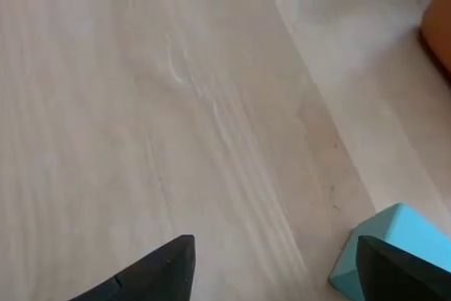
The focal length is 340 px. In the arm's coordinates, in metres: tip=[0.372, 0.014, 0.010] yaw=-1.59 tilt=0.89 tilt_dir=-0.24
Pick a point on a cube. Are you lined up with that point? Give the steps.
Cube: pixel (419, 237)
Going straight down, the gripper lands at: (257, 264)
Error right in the picture: about 0.054 m
Error up in the picture: about 0.007 m
Picture right, in the arm's axes = (cos(yaw), sin(yaw)) = (cos(-1.59), sin(-1.59)) = (-0.019, -1.000)
Picture up, in the arm's axes = (-sin(yaw), cos(yaw)) = (1.000, -0.019)
Move = error right * picture right + error up * picture up = 0.054 * (-0.019, -1.000) + 0.007 * (1.000, -0.019) = (0.006, -0.054) m
Target = tip + move = (0.372, 0.014) + (0.006, -0.054) = (0.378, -0.040) m
Distance to move = sqrt(0.006^2 + (-0.054)^2) = 0.054 m
Lined up (within 0.02 m)? 0.054 >= 0.02, so no
